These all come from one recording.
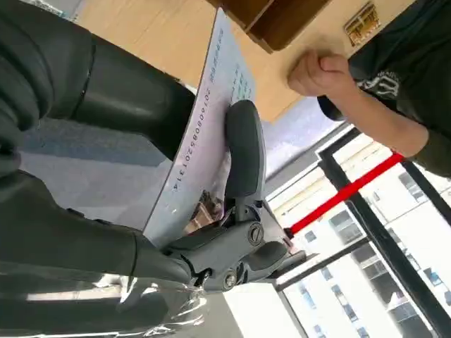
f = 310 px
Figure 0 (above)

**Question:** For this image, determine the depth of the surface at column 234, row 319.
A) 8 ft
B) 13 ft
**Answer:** A

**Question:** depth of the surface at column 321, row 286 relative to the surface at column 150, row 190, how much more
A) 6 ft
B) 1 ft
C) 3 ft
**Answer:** C

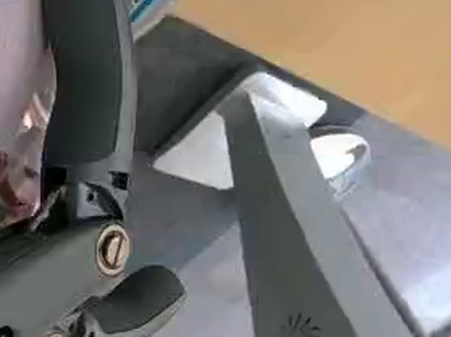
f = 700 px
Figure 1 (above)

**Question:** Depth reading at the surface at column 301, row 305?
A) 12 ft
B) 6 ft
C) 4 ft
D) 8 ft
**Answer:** C

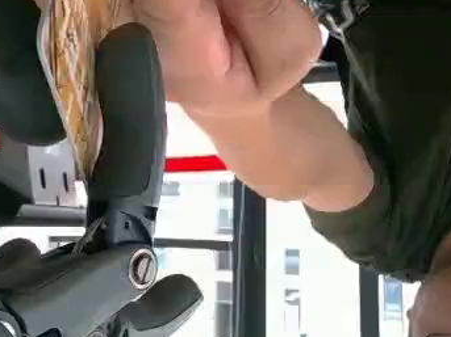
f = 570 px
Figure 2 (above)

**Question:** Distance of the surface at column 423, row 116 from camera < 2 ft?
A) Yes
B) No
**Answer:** B

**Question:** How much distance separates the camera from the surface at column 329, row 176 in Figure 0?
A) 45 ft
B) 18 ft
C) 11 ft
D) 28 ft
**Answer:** C

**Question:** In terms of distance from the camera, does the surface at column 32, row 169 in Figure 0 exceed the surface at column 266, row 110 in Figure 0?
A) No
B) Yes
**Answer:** B

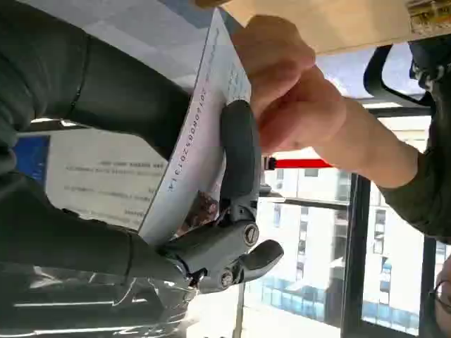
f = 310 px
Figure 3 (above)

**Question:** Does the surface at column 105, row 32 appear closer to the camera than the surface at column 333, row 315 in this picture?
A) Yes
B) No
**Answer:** A

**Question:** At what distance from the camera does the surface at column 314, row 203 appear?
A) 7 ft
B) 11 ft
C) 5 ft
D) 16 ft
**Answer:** B

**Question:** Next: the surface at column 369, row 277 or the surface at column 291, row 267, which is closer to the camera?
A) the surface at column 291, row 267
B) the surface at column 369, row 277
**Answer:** B

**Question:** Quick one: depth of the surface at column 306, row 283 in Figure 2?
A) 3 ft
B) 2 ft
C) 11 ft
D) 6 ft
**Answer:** C

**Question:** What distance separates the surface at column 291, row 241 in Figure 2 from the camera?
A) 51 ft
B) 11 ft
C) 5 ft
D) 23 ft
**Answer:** B

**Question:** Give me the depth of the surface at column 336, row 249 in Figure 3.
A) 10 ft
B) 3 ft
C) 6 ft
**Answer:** A

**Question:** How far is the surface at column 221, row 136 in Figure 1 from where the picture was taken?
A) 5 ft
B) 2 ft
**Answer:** A

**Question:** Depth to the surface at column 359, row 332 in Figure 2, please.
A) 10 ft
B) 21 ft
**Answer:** A

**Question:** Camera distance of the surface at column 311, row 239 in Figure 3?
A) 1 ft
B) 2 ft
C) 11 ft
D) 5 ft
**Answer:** C

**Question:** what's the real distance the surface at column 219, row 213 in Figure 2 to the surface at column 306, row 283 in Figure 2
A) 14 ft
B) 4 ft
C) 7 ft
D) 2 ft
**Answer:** D

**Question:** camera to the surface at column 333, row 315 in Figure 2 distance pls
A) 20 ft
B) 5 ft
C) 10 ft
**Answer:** C

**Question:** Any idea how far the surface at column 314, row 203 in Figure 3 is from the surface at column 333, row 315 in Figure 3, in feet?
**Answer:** 4 ft

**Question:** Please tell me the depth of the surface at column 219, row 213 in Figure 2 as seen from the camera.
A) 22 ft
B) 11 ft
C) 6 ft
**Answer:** B

